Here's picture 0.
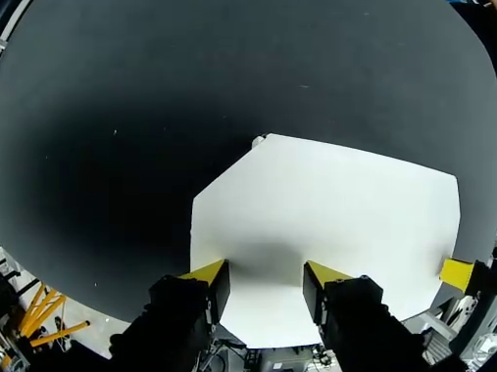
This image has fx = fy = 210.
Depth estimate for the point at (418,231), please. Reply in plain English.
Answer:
I'd estimate 11.8cm.
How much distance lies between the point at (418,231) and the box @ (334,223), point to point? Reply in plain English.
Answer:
I'd say 8.5cm.
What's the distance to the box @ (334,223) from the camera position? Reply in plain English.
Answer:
10.8cm from the camera.
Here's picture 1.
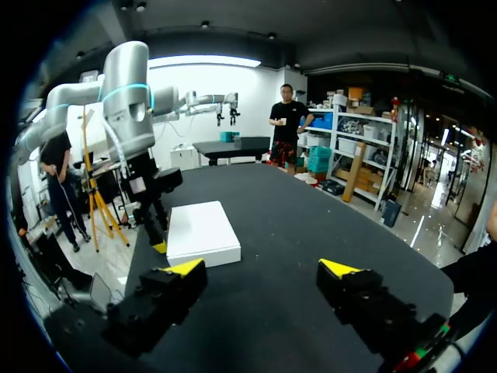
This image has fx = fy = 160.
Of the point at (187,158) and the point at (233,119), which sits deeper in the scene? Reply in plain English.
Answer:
It would be the point at (187,158).
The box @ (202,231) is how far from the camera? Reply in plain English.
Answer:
That's 32.6cm.
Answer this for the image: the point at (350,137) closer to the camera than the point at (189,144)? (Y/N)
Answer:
Y
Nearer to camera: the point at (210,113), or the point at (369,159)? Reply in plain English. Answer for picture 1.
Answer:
I'd say the point at (369,159).
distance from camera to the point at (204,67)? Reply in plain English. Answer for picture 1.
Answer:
Maybe 243.1cm.
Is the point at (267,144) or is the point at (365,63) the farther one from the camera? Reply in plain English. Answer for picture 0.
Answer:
The point at (365,63) sits farther back.
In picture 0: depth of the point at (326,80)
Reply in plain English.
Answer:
Looks like 14.8cm.
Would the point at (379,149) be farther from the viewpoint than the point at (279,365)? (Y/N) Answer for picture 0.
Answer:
N
